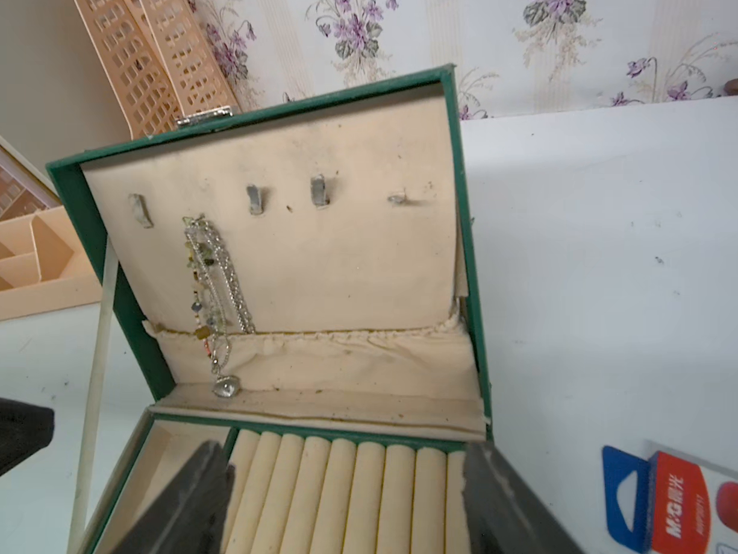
<question>How far are the gripper fingertips from the blue-and-red packet at (732, 523), in centimetres?</question>
<answer>23 centimetres.</answer>
